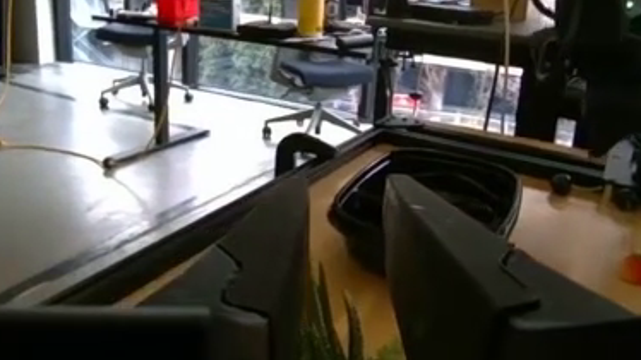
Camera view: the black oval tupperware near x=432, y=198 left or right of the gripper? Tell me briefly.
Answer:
My answer: right.
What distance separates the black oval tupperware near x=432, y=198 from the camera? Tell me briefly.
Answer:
Approximately 3.6 in.
